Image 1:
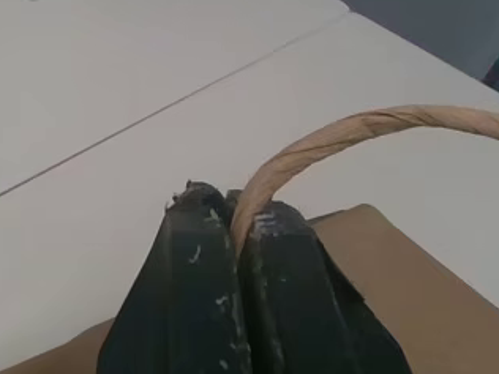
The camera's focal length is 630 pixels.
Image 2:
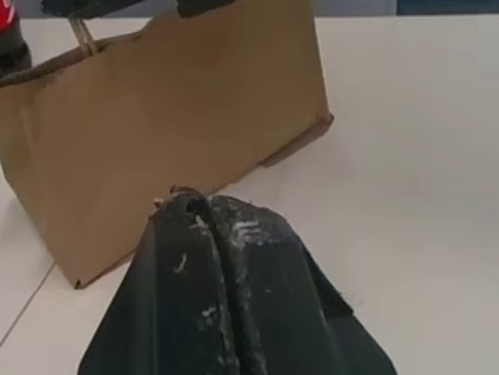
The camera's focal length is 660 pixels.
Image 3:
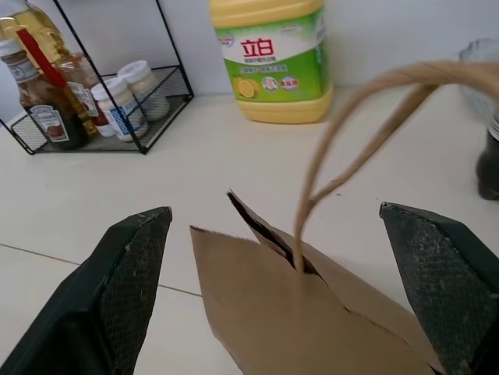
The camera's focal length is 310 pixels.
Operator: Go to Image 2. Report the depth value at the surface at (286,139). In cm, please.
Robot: approximately 44 centimeters
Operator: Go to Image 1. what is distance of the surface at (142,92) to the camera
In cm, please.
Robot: approximately 40 centimeters
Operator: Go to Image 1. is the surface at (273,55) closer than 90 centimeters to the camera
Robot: yes
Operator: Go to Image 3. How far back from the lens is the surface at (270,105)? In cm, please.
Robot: approximately 46 centimeters
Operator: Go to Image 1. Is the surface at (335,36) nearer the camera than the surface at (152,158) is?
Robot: no
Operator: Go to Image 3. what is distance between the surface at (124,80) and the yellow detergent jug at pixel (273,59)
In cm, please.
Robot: approximately 26 centimeters
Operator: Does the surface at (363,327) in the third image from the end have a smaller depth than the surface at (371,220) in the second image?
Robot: yes
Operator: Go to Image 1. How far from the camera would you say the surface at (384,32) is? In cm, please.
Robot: approximately 61 centimeters
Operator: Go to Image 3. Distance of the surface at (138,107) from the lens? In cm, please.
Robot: approximately 53 centimeters
